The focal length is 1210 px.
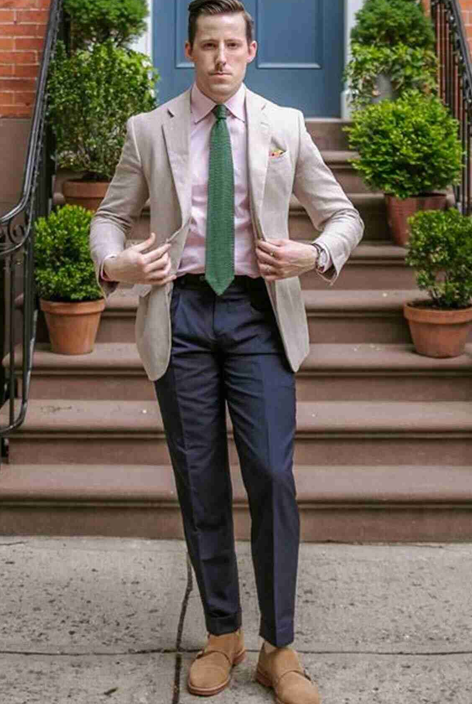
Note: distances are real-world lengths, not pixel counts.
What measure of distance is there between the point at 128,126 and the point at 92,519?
202 cm

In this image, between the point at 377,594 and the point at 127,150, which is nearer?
the point at 127,150

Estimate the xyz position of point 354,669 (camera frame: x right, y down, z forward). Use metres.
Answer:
(0.36, 0.97, 3.71)

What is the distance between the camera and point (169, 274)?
129 inches

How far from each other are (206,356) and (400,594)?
4.64 ft

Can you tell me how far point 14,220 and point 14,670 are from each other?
12.6 ft

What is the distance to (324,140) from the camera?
23.5ft

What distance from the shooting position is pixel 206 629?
13.2ft

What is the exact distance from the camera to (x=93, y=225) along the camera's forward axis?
11.6 ft

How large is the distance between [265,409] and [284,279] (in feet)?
1.22

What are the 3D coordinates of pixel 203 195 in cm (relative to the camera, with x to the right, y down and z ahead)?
(-9, -44, 340)

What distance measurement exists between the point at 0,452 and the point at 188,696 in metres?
2.02

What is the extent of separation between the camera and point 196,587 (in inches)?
175

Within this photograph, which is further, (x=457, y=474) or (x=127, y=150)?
(x=457, y=474)

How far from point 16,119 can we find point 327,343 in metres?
2.46

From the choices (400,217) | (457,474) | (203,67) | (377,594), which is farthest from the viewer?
(400,217)

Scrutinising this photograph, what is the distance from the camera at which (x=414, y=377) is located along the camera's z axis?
5.60m

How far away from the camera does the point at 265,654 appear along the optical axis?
3545 mm

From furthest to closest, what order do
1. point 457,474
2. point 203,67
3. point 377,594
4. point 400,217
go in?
point 400,217, point 457,474, point 377,594, point 203,67

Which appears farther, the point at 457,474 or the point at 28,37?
the point at 28,37

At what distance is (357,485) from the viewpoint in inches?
197

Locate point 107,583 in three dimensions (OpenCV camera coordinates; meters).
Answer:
(-0.47, 0.85, 4.48)

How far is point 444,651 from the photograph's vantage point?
12.6ft
